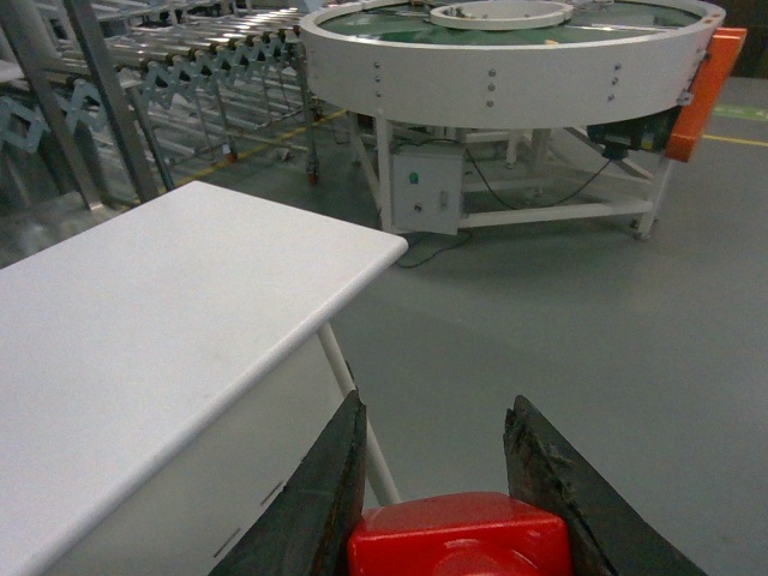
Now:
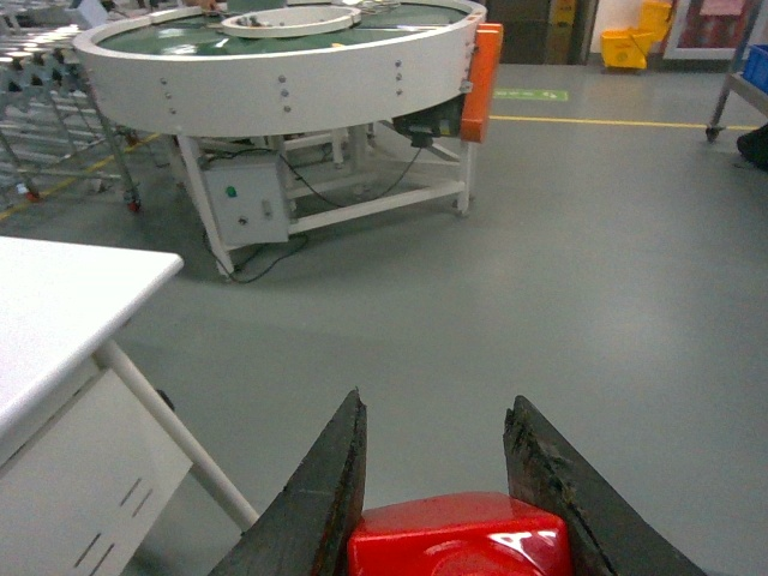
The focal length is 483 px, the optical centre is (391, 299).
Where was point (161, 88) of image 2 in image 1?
[373, 71]
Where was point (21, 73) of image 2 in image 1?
[251, 49]
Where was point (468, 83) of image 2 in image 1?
[688, 94]
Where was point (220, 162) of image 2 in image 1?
[409, 148]
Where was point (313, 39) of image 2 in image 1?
[523, 34]
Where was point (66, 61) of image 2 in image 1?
[286, 41]
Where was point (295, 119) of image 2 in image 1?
[495, 114]
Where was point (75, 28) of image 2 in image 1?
[294, 11]
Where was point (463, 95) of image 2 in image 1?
[679, 107]
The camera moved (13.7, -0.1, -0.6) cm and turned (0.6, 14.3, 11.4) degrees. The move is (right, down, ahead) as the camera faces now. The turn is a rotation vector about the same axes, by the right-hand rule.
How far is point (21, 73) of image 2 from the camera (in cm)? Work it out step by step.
In image 1: (251, 49)
Lens distortion: small
Without the rotation = (251, 49) rotated by (-0.6, -14.3, -11.4) degrees = (54, 73)
Shift in x = 54 - 21 = 33 px
Pixels from centre = 54 - 391 = -337 px
Depth = (focal length × move right - pixels from centre × move ahead) / shift = (483 × 13.7 - (-337) × (-0.6)) / 33 = (6617.1 - 202.2) / 33 = 6414.9 / 33 = 194.4 cm
